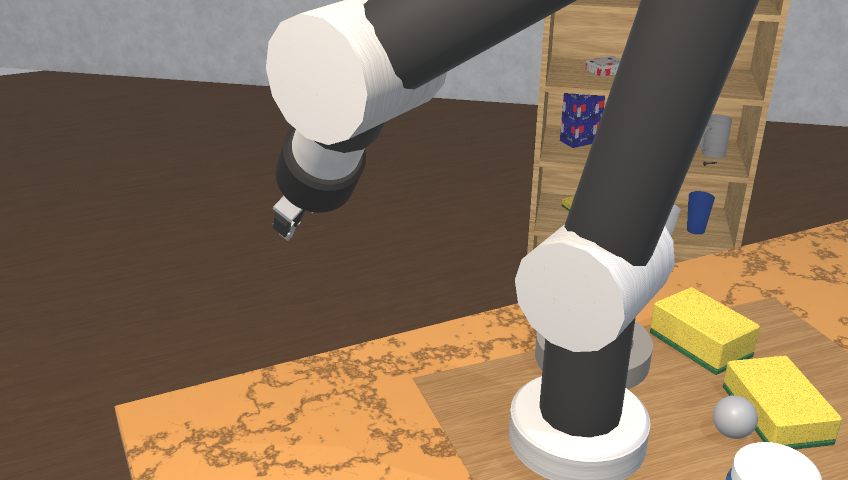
Query: For this image, determine the depth of point column 566, row 477.
Result: 72.6 cm.
Query: How far is the ball at column 735, row 417 located from the sponge at column 783, row 402?
Result: 5.2 cm.
Query: What's the distance to the ball at column 735, row 417 from the camera position?
Result: 76.7 cm.
Query: Please estimate how far point column 646, row 336 lies from point column 423, row 337.
Result: 22.5 cm.
Query: Roughly how far is point column 769, row 304 from point column 566, row 477 in the actual scene?
Result: 38.9 cm.
Query: Point column 769, row 304 — depth?
Result: 98.3 cm.
